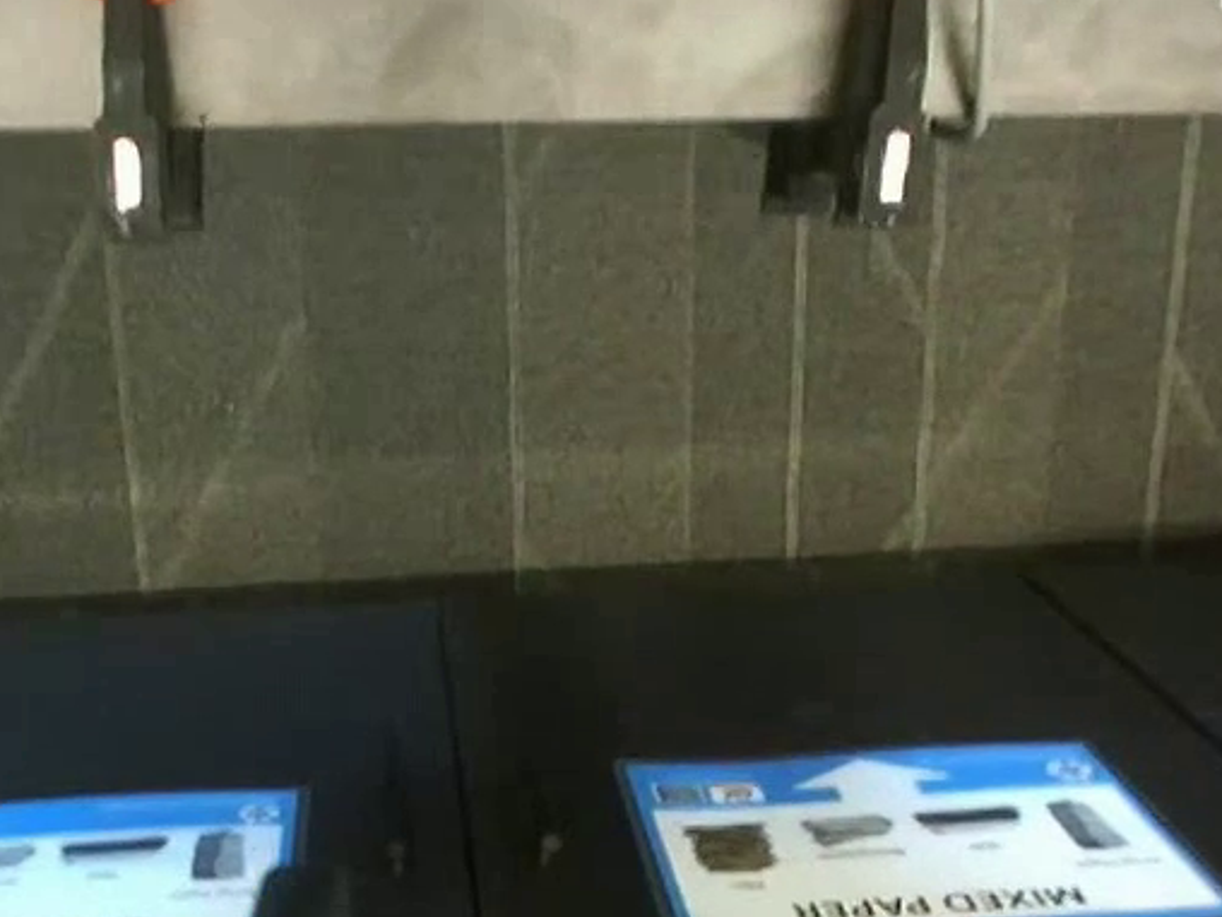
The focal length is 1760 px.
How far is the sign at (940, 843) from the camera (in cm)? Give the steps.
Actual size ~ 27.4 cm
Opposite edges: (652, 859), (1167, 831)
Apparent size = sqrt((1167 - 652)**2 + (859 - 831)**2) = 516 px
Distance from the camera = focal length * actual size / apparent size = 1760 * 27.4 / 516 = 93.5 cm
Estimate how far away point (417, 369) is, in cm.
137.5
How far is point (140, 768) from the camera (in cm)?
108.5
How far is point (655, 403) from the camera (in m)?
1.394
